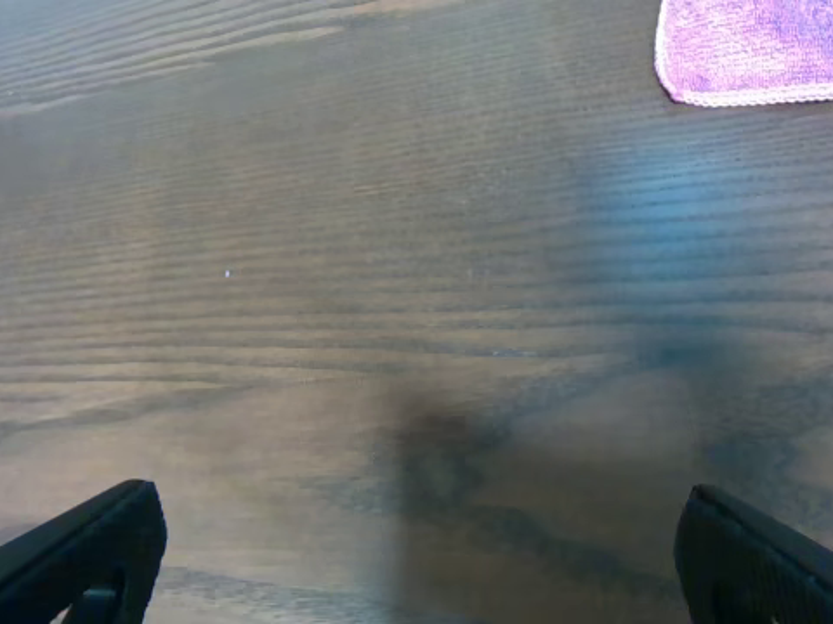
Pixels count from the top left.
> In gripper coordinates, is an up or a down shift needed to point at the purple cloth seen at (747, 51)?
up
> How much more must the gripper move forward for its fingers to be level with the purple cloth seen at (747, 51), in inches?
around 6.0in
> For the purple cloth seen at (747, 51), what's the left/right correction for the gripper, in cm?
12.1cm to the right
